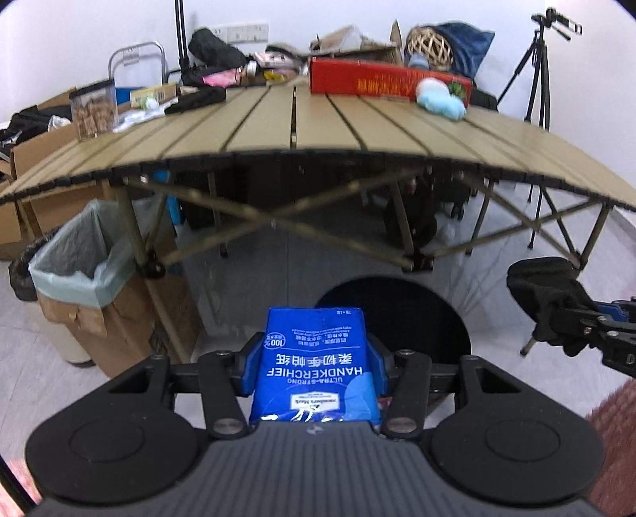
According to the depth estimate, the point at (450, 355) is 38 centimetres from the camera.
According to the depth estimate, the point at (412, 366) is 9 centimetres from the camera.
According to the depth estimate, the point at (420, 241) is 92 centimetres from the camera.
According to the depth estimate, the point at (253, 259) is 91 centimetres from the camera.
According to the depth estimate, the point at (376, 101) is 47 centimetres from the camera.
